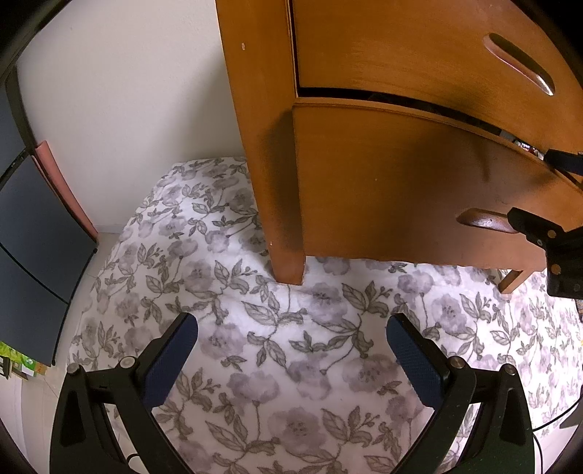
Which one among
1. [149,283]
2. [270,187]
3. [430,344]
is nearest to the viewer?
[430,344]

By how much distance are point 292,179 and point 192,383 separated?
29.7 centimetres

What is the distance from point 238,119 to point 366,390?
1.076ft

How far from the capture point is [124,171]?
2.269 ft

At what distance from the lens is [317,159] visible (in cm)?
14.7

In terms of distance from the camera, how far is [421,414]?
0.667ft

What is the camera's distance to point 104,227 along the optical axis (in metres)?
1.056

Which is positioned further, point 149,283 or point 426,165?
point 149,283

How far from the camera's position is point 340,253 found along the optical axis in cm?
23.4

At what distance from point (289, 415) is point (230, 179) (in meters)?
0.498

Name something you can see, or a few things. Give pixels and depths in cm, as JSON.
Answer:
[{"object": "cabinet leg", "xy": [288, 263], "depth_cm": 29.6}, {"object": "white wall", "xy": [128, 109], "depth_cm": 47.4}, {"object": "floral rug", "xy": [292, 365], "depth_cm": 27.0}]

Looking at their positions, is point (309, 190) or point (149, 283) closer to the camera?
point (309, 190)

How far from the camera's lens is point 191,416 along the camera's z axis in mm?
226

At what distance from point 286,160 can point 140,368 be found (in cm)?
17.1

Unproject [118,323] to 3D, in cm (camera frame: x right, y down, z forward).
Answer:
(-32.2, 13.6, 31.2)

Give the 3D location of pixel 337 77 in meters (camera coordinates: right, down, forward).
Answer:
(0.033, -0.119, 0.117)

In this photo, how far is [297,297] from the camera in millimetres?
327

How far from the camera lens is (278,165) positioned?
179 mm
